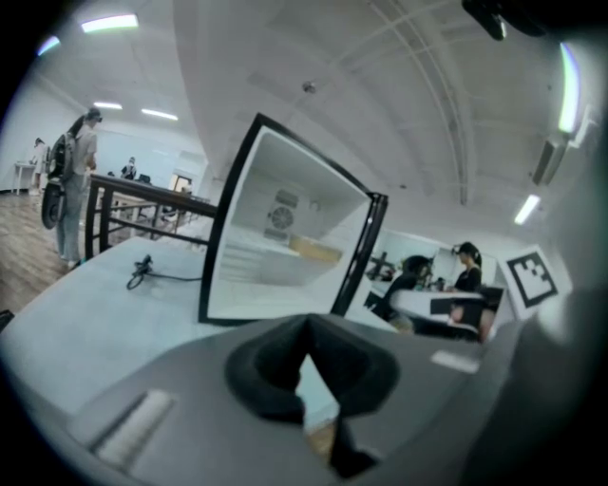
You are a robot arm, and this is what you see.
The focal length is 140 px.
range delta the surface at (193, 157) minus the surface at (220, 268):
273.7 cm
range delta the surface at (224, 141) minus the surface at (335, 313):
225.4 cm
range delta the surface at (180, 170) minus the tan container at pixel (317, 250):
272.1 cm
the surface at (249, 262) distance to camera:
46.7 cm
depth of the surface at (330, 258):
42.4 cm
